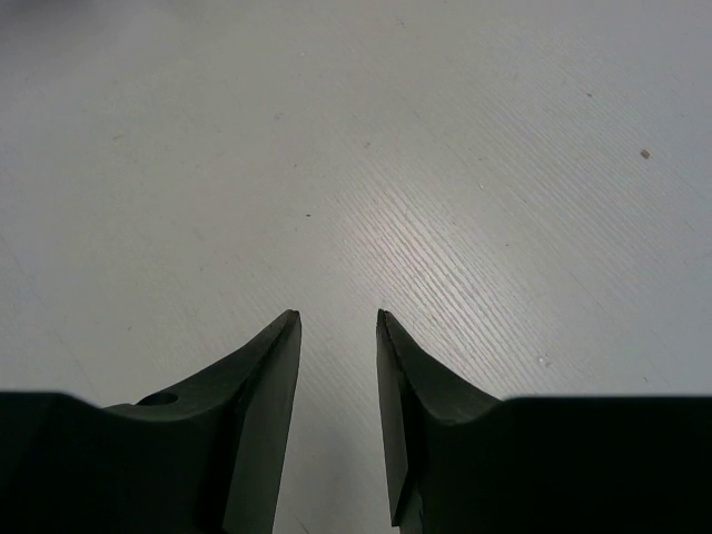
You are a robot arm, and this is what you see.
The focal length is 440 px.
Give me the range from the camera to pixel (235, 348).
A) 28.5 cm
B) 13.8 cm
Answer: A)
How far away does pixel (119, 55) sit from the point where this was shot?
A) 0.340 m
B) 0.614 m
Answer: A)
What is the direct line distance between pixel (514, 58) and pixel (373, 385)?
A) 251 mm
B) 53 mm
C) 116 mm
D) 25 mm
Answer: A)
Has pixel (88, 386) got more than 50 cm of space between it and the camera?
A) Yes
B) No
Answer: B)
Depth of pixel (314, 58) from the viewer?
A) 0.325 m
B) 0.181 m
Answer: A)
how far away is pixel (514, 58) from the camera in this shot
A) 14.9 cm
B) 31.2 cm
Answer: B)
